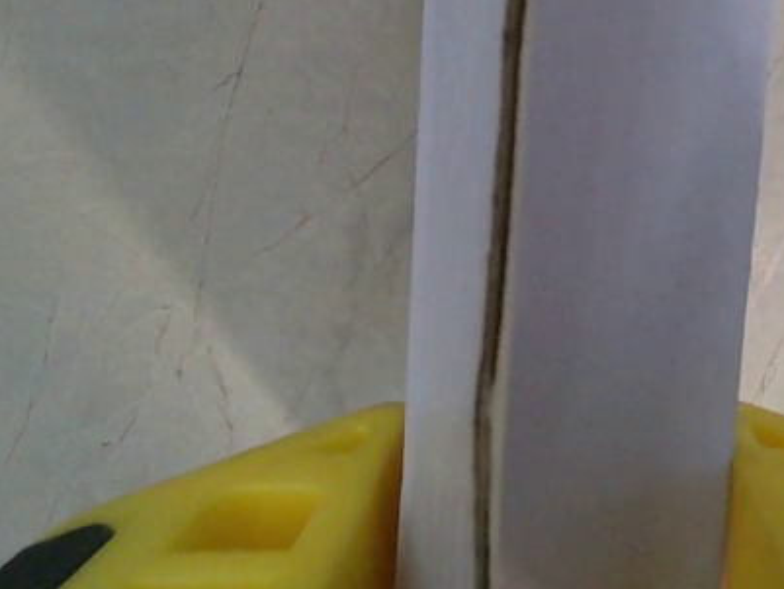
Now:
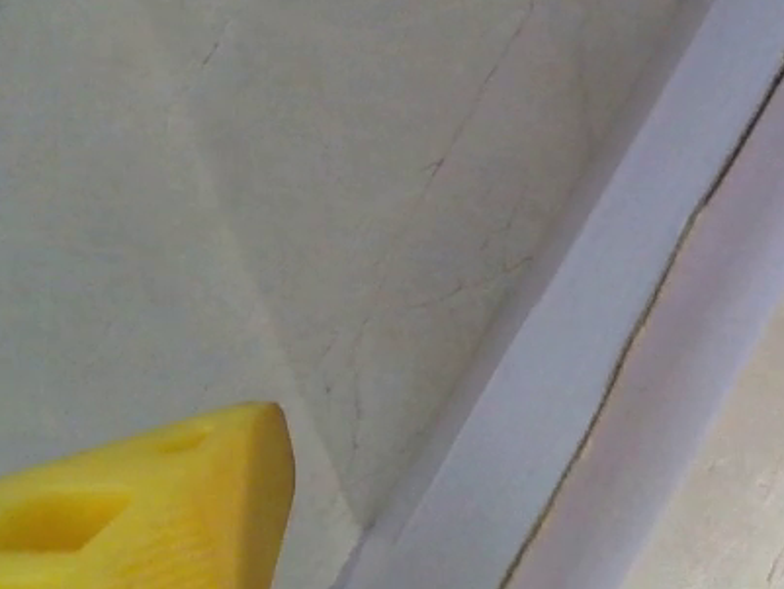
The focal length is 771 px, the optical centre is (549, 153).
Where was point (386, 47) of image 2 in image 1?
out of view
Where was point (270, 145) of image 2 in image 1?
[13, 101]
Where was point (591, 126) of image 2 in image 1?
out of view
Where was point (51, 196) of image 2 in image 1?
out of view
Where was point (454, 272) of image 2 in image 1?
[293, 201]
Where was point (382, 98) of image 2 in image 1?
[140, 7]
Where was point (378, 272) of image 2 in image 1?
[199, 224]
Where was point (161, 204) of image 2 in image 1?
out of view
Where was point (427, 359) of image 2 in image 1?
[288, 309]
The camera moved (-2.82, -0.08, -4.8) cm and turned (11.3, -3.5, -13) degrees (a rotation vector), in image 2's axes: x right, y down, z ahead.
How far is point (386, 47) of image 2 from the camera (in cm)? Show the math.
In image 1: out of view, so can't triangulate
Depth by eye ≈ 24.7 cm
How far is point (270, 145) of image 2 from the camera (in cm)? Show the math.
In image 1: (13, 101)
Lens distortion: too large to triangulate
Depth by eye ≈ 24.0 cm
